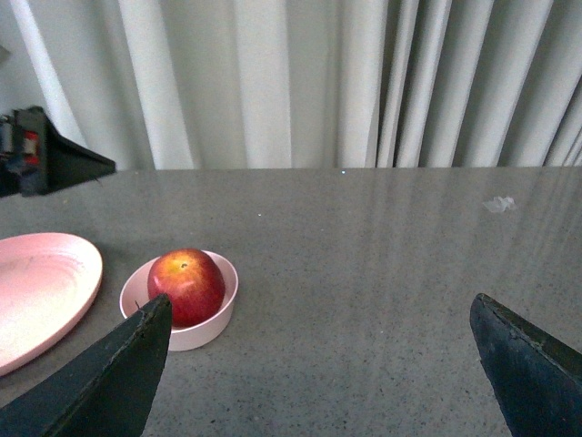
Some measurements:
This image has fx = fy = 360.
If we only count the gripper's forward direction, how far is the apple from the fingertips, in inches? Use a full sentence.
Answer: Moving straight along its axis, the tool tip reaches the level of the apple after 8.0 inches.
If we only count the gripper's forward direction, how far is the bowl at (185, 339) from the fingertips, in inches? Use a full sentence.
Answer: Moving straight along its axis, the tool tip reaches the level of the bowl after 6.6 inches.
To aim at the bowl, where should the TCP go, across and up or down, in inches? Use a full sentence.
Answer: Lining up the fingers on the bowl means moving them 4.3 inches left and 7.8 inches down.
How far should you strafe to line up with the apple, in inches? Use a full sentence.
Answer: To line the gripper up with the apple, it needs to move 4.4 inches left.
